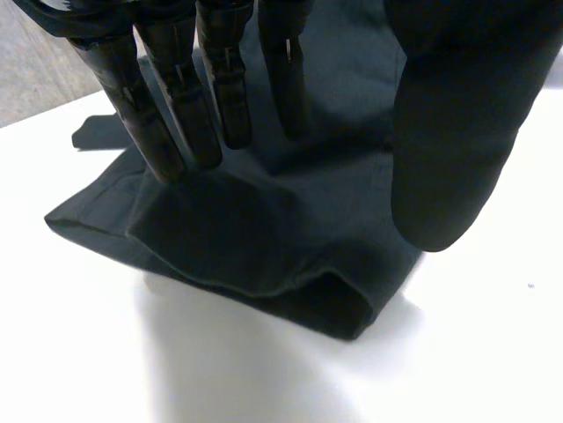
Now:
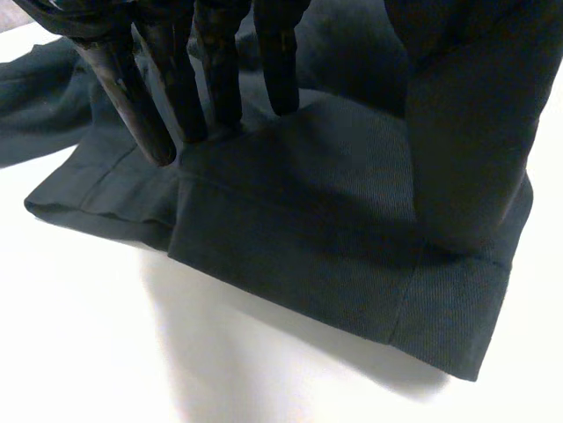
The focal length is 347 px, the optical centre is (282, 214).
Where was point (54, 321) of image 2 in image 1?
[123, 399]
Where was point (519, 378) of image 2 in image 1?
out of view
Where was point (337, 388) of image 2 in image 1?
out of view
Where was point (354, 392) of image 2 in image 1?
out of view
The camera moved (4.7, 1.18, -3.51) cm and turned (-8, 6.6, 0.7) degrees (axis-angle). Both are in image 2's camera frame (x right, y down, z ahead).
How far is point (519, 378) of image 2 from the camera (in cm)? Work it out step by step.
Same point in image 1: out of view, so can't triangulate
Depth by eye ~ 21.6 cm
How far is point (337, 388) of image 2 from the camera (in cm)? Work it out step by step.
Same point in image 1: out of view, so can't triangulate
Depth by eye ~ 23.3 cm
